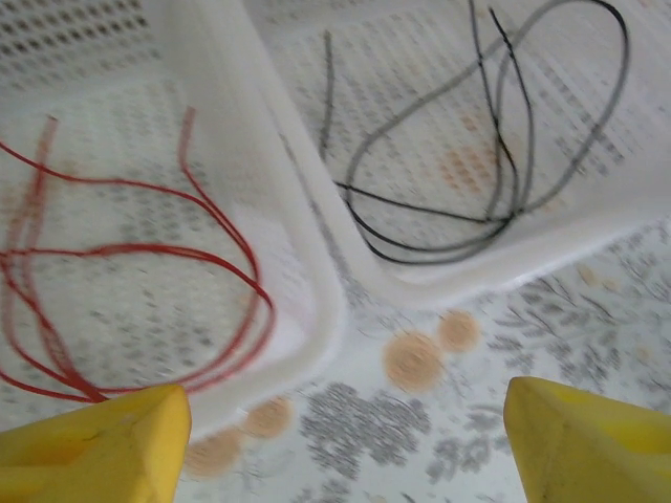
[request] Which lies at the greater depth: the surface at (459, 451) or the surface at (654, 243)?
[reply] The surface at (654, 243).
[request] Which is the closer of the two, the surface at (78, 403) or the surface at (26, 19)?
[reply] The surface at (78, 403).
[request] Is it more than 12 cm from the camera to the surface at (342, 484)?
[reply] Yes.
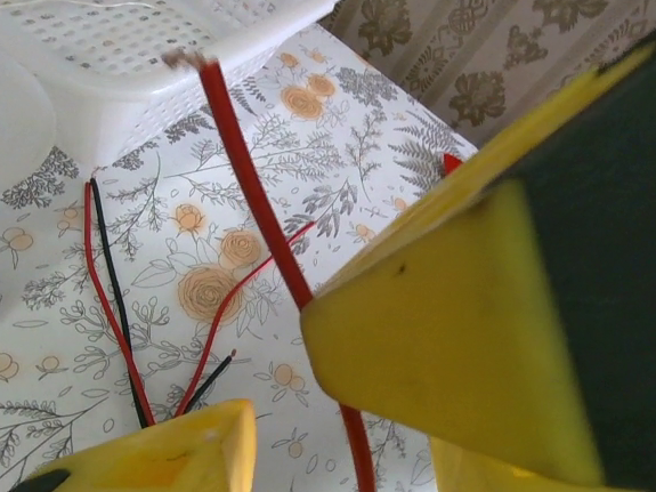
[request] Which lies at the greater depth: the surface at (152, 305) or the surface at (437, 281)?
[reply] The surface at (152, 305).
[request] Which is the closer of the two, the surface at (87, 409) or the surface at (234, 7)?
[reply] The surface at (87, 409).
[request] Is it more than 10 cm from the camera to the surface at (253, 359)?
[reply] Yes.
